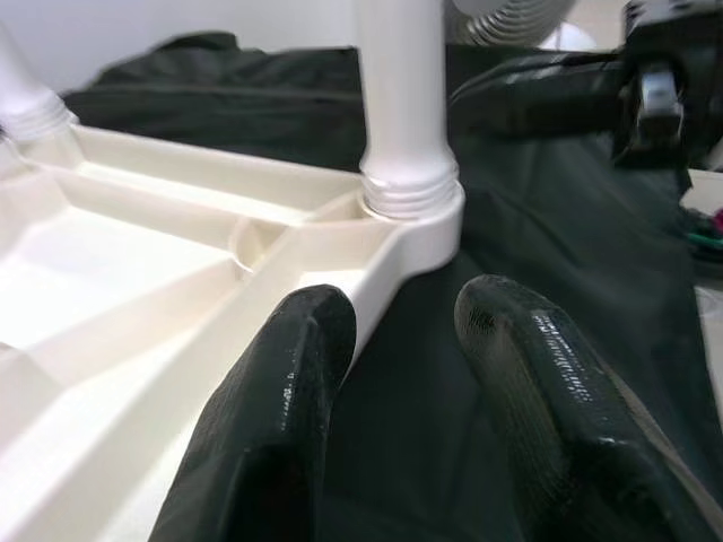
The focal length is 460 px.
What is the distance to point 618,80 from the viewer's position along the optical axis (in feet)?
0.551

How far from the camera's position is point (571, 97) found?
0.176 metres

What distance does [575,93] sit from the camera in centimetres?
17.5

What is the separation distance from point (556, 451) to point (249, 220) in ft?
0.756

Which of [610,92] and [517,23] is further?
[517,23]

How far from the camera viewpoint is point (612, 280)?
243 mm

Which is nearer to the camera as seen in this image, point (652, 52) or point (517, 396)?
point (517, 396)

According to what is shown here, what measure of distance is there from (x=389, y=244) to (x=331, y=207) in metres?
0.048

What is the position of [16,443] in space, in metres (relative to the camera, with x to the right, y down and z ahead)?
(-0.146, 0.072, 0.186)

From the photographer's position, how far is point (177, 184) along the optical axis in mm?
324

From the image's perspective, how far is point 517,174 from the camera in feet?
1.058

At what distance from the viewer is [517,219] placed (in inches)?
11.31

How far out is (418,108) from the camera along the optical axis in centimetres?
21.2

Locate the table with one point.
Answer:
[137, 259]

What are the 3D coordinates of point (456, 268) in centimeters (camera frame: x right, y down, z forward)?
(5.1, -0.1, 26.0)

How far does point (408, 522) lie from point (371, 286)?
0.321 feet

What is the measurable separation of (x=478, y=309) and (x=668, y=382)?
160 millimetres

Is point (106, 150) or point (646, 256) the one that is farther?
point (106, 150)
